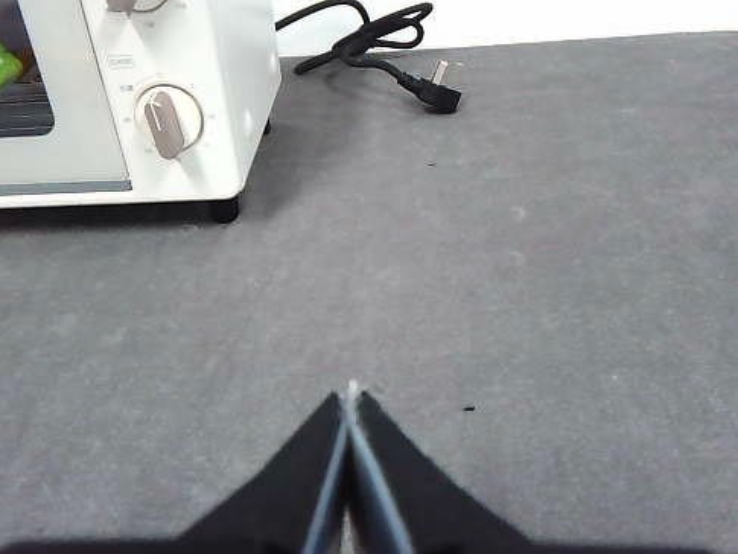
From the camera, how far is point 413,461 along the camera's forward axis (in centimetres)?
10.0

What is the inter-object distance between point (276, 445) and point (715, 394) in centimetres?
18.6

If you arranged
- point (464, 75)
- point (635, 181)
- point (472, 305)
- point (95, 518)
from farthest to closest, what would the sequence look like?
point (464, 75) → point (635, 181) → point (472, 305) → point (95, 518)

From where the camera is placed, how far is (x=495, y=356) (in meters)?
0.319

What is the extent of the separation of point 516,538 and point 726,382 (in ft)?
0.846

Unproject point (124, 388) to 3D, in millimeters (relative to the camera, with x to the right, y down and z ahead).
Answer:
(-111, 51, 310)

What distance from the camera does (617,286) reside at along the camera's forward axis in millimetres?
361

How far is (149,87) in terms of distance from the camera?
1.191 ft

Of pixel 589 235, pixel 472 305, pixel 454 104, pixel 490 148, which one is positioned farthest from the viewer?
pixel 454 104

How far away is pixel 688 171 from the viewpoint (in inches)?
18.26

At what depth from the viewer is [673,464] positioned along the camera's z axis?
0.871 feet

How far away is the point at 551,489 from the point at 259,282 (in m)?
0.191

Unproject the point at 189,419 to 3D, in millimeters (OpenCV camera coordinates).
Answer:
(-77, 61, 293)

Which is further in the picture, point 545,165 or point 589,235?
point 545,165

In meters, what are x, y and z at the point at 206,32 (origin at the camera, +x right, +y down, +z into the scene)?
(-0.083, -0.125, 0.349)

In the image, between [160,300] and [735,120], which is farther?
[735,120]

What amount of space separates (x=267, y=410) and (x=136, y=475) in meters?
0.058

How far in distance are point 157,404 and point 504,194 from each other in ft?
0.855

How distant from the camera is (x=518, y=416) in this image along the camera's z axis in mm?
288

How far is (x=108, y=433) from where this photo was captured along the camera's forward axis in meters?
0.287

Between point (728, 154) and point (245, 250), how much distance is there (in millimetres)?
338

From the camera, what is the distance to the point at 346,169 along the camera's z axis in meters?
0.494

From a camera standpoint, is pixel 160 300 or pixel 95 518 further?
pixel 160 300
